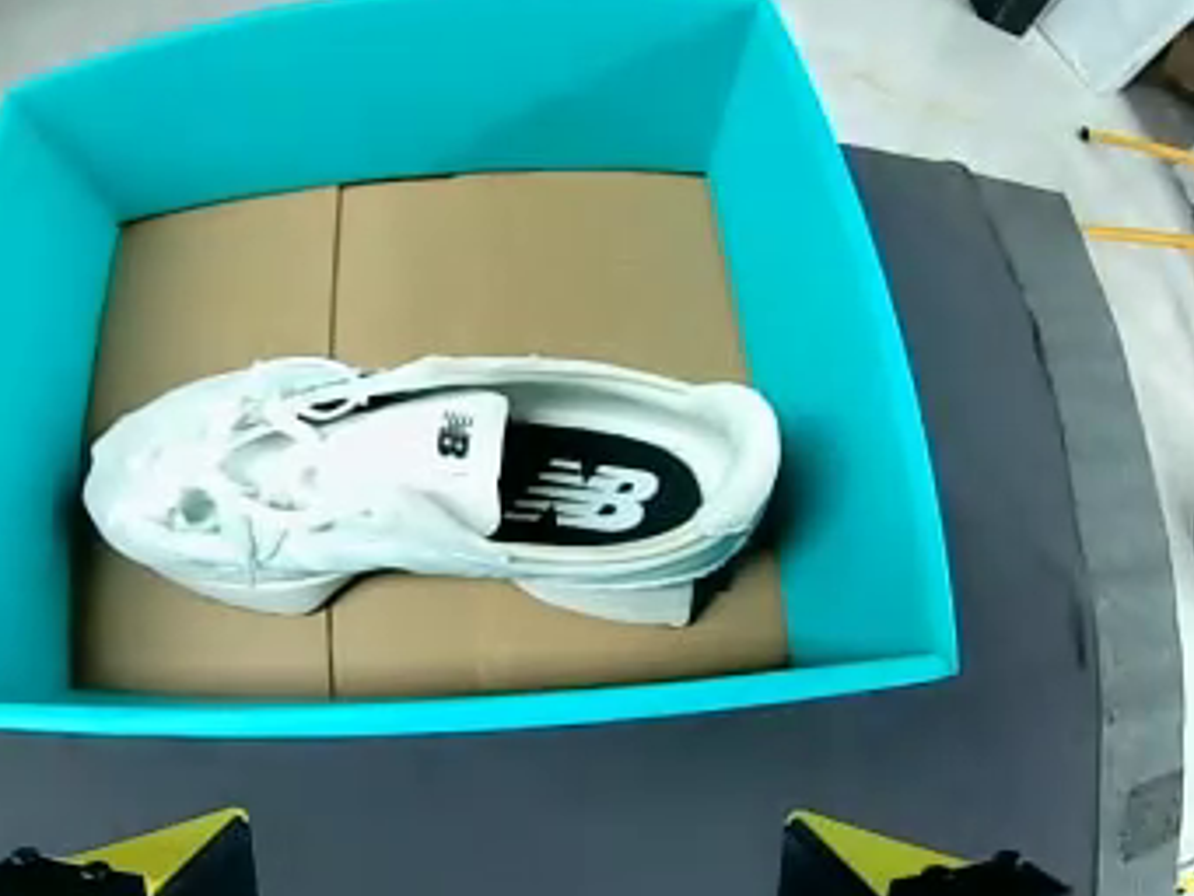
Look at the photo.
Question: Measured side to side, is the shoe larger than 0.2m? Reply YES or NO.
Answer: NO

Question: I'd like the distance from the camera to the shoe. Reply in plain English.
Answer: 0.239m or so.

